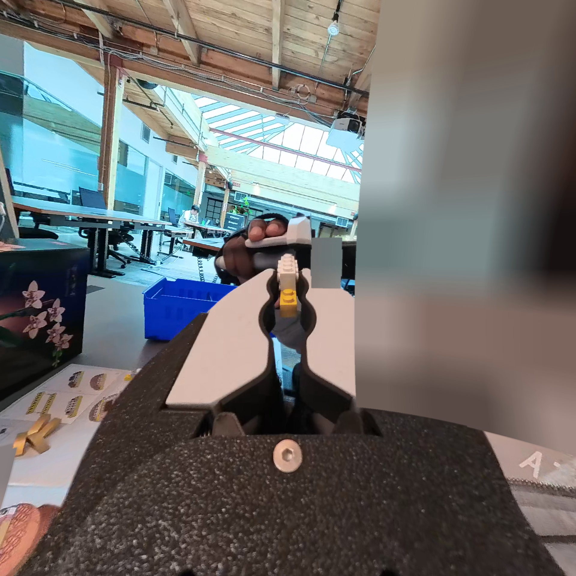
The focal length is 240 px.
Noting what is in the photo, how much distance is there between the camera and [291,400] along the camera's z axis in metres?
0.40

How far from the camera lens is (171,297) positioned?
496 mm

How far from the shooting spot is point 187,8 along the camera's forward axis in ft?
10.01

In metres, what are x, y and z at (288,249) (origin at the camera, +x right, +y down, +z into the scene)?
(0.001, -0.032, 0.197)

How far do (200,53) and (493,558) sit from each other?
527.3 centimetres

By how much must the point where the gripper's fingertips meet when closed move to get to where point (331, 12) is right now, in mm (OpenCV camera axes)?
(480, -3024, 2516)

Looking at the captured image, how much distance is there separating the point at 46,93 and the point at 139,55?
173.6cm

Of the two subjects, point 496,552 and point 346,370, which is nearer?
point 496,552

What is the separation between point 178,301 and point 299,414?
333mm

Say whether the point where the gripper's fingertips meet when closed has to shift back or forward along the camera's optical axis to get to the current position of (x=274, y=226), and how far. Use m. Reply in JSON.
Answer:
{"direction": "forward", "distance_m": 0.043}

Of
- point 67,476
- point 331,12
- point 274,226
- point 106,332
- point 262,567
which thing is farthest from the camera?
point 331,12

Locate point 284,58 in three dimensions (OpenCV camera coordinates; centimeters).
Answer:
(-4.5, -330.7, 347.5)

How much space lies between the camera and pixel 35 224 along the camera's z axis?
2464 millimetres

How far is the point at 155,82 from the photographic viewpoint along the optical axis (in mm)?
3815

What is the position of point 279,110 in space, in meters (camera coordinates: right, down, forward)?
(-0.137, -2.855, 3.881)

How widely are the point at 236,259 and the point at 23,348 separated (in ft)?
1.05

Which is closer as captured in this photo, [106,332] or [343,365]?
[343,365]

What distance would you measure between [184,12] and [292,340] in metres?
4.61

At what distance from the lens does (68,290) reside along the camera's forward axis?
367 mm

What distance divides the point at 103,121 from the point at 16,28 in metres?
1.45

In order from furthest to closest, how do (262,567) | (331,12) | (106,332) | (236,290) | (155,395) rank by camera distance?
(331,12) → (106,332) → (236,290) → (155,395) → (262,567)

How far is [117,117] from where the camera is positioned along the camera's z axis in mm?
3851

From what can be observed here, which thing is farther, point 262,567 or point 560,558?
point 560,558

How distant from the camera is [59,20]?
3.45m

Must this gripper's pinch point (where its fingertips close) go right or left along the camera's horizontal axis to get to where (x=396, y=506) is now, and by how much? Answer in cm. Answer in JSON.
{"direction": "right", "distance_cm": 1.9}

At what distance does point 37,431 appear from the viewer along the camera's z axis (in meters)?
0.27

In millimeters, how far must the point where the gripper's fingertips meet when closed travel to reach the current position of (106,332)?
546
